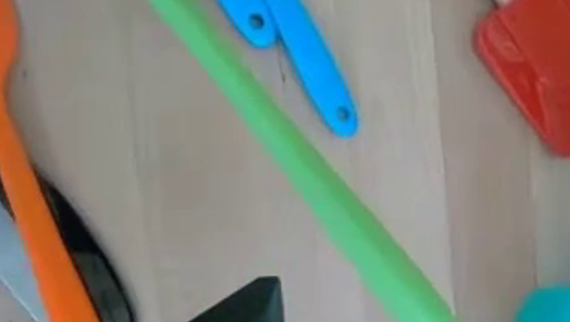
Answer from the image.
[request] What's the range from the camera to the spot at (144, 190)? Use a full sentence.
[reply] Relative to the camera, the spot at (144, 190) sits at a depth of 272 mm.
[request] Where along the depth axis is the red spatula @ (550, 54), counting from the camera? Use a full sentence.
[reply] Along the camera's viewing axis, the red spatula @ (550, 54) is 287 mm out.
[request] From the red spatula @ (550, 54), how far is the spot at (144, 190)? Use a full sentence.
[reply] The segment joining the red spatula @ (550, 54) and the spot at (144, 190) has a length of 205 mm.
[request] depth from camera for the spot at (401, 234)
Use a full sentence.
[reply] The spot at (401, 234) appears at a camera distance of 289 mm.
